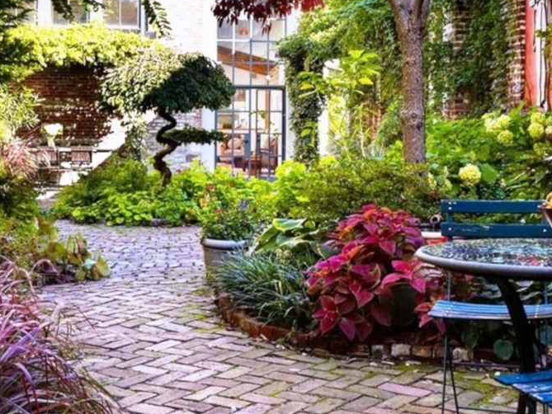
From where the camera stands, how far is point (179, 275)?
7.10 metres

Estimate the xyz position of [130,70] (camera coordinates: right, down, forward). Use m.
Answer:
(-2.15, -2.03, 12.54)

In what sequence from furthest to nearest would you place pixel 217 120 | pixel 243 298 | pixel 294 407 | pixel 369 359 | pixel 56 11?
pixel 217 120 → pixel 243 298 → pixel 369 359 → pixel 294 407 → pixel 56 11

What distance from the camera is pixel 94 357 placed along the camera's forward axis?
14.1 feet

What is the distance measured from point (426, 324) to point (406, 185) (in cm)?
132

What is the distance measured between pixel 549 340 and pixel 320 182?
2.00 meters

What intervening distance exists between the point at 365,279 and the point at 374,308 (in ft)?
0.48

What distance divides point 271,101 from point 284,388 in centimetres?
1517

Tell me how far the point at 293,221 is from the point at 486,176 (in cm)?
133

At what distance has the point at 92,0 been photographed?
2003 millimetres

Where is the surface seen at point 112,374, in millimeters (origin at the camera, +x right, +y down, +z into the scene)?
(-769, 790, 3990)

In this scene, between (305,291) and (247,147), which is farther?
(247,147)

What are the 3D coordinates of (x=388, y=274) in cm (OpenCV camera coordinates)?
(58, 35, 445)

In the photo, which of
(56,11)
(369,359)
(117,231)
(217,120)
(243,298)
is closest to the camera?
(56,11)

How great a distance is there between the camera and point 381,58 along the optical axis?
12.9m

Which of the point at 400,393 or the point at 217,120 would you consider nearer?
the point at 400,393

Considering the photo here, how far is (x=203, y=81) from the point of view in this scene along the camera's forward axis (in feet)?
40.5

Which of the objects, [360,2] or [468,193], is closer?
[468,193]

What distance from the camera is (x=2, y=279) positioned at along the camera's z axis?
373 cm

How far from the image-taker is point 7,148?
10.7 metres

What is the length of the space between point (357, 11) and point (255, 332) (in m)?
8.24

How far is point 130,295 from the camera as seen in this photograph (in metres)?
6.11

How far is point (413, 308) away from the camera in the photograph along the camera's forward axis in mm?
4424
